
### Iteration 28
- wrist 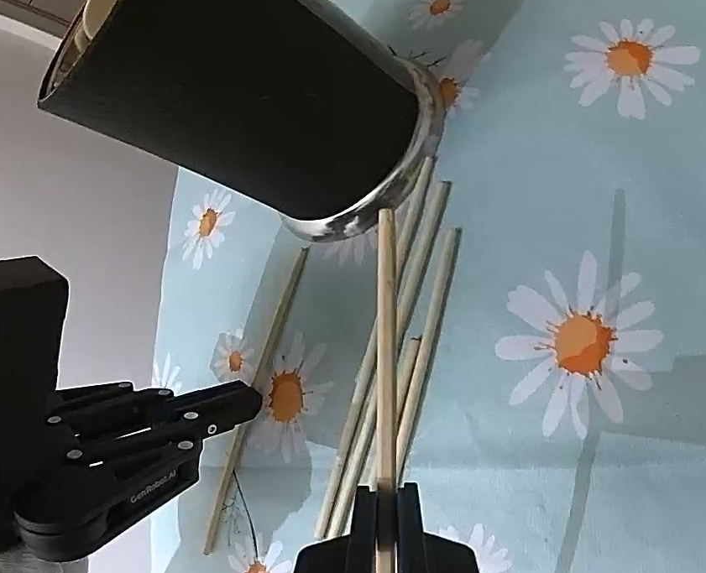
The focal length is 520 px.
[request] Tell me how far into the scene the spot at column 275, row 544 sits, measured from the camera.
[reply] Roughly 24.7 centimeters.

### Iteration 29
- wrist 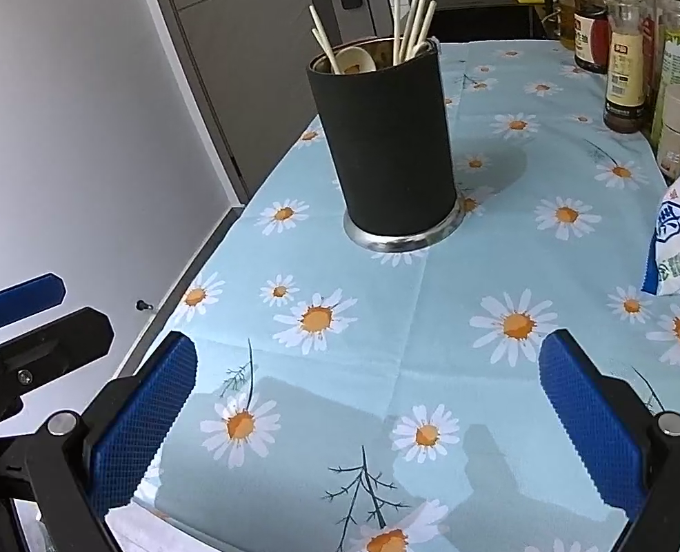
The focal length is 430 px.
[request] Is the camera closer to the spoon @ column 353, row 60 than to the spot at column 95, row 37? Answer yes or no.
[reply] yes
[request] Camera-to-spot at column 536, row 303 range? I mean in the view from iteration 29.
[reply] About 29.3 centimeters.
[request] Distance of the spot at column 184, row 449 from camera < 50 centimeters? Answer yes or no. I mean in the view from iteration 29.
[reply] yes
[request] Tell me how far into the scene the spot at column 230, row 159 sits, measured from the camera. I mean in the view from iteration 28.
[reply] Looks like 21.6 centimeters.
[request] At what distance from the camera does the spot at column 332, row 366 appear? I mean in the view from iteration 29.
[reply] Approximately 30.7 centimeters.
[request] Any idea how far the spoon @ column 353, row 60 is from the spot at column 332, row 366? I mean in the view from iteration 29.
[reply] My estimate is 26.2 centimeters.
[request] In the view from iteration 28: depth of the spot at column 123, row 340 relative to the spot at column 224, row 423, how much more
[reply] The spot at column 123, row 340 sits 119.7 centimeters further back.
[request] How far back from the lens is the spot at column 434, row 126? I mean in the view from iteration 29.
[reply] Roughly 31.3 centimeters from the viewpoint.
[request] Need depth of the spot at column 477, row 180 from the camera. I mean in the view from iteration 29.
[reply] The camera is 41.7 centimeters from the spot at column 477, row 180.
